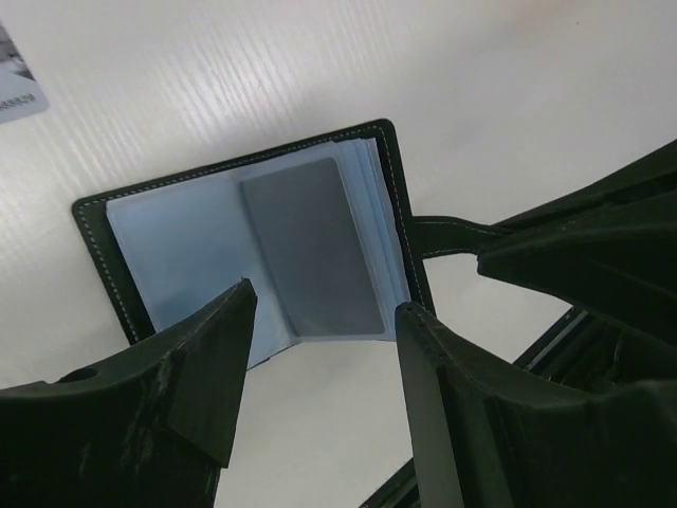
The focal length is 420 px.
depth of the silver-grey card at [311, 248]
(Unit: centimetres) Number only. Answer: 18.9
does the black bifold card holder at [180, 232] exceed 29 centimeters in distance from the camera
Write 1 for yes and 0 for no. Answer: 0
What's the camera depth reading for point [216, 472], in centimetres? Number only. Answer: 10.7
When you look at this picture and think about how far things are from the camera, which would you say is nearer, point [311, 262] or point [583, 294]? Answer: point [583, 294]
